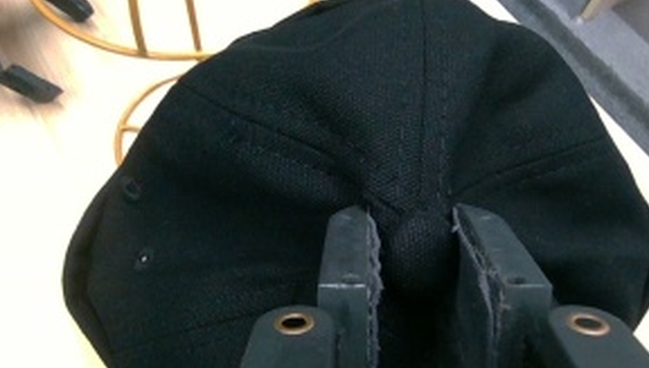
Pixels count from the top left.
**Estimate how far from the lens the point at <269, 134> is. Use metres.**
Around 0.120 metres.

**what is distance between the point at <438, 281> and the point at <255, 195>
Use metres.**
0.049 metres

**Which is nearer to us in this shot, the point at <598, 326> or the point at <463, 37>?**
The point at <598, 326> is closest.

